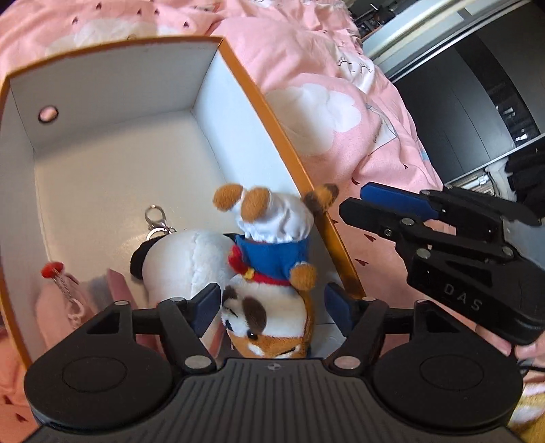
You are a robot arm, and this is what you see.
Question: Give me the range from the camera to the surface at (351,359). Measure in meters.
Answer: About 0.061 m from the camera.

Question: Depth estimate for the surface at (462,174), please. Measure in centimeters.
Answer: Maybe 134.7 cm.

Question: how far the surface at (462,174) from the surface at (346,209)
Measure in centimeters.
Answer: approx 176.0 cm

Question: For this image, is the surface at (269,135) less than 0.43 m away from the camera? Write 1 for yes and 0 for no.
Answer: 1

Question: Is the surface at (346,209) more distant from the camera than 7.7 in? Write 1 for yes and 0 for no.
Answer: 0

